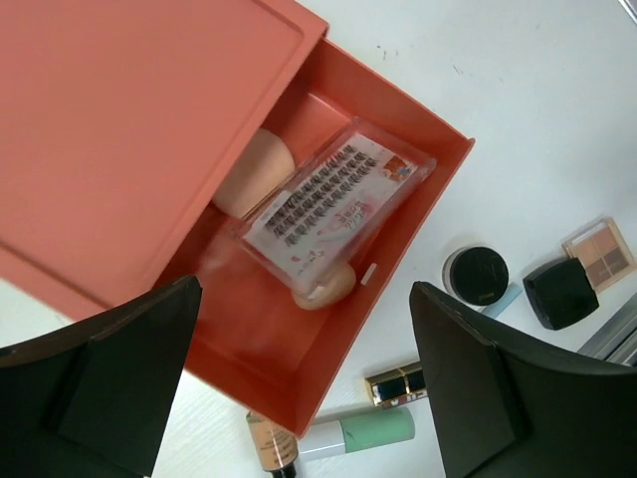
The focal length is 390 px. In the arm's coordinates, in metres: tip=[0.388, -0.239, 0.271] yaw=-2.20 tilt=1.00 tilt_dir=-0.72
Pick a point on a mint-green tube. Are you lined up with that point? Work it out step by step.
Mint-green tube: pixel (363, 433)
Going straight down, the gripper lands at: (290, 286)
Error right in the picture ~ 0.083 m
Error up in the picture ~ -0.140 m
Picture right, in the arm's axes = (cos(yaw), sin(yaw)) = (cos(-2.20), sin(-2.20)) = (-0.589, -0.808)
Picture up, in the arm's axes = (-sin(yaw), cos(yaw)) = (0.808, -0.589)
Move = error right * picture right + error up * picture up = 0.083 * (-0.589, -0.808) + (-0.140) * (0.808, -0.589) = (-0.162, 0.015) m
New position = tip + move = (0.388, -0.239) + (-0.162, 0.015) = (0.226, -0.224) m
Distance to move = sqrt((-0.162)**2 + 0.015**2) = 0.163 m
Lined up (within 0.02 m)? 0.163 >= 0.02, so no
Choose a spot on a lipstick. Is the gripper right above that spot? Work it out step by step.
Lipstick: pixel (398, 383)
Going straight down, the gripper lands at: (290, 286)
Error right in the picture ~ 0.121 m
Error up in the picture ~ -0.095 m
Picture right, in the arm's axes = (cos(yaw), sin(yaw)) = (cos(-2.20), sin(-2.20)) = (-0.589, -0.808)
Picture up, in the arm's axes = (-sin(yaw), cos(yaw)) = (0.808, -0.589)
Move = error right * picture right + error up * picture up = 0.121 * (-0.589, -0.808) + (-0.095) * (0.808, -0.589) = (-0.148, -0.042) m
New position = tip + move = (0.388, -0.239) + (-0.148, -0.042) = (0.240, -0.281) m
Distance to move = sqrt((-0.148)**2 + (-0.042)**2) = 0.154 m
Lined up (within 0.02 m)? 0.154 >= 0.02, so no
